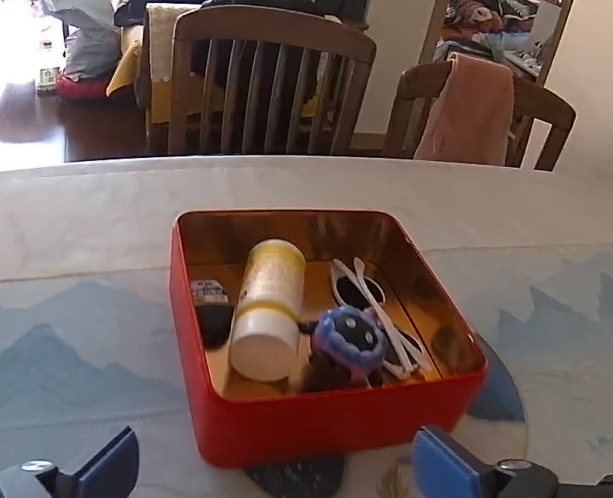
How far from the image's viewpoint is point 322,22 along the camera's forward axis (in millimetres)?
1174

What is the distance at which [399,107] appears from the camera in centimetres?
105.9

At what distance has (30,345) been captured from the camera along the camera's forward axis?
0.35 metres

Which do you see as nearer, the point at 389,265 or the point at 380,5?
the point at 389,265

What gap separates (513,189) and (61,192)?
0.54m

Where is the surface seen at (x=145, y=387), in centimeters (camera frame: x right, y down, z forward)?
(-10.4, 8.9, 34.7)

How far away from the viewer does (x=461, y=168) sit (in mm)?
720

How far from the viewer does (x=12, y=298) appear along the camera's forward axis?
38.3cm

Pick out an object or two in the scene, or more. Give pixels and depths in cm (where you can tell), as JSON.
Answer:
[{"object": "yellow band", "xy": [268, 306]}, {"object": "purple spiky toy", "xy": [347, 338], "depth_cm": 34.7}, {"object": "red tin box", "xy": [344, 420], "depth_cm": 31.0}]

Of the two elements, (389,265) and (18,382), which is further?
(389,265)

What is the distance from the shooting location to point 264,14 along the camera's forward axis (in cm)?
115.0

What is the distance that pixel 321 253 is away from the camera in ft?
1.53

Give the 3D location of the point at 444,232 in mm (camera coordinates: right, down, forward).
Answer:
(144, -18, 577)

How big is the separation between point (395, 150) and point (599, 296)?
2.101 feet

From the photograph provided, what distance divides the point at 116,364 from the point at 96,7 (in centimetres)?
220.8

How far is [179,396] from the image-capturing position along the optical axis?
1.136 ft

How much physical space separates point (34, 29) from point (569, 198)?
2.88 meters

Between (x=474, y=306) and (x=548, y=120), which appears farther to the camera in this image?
(x=548, y=120)
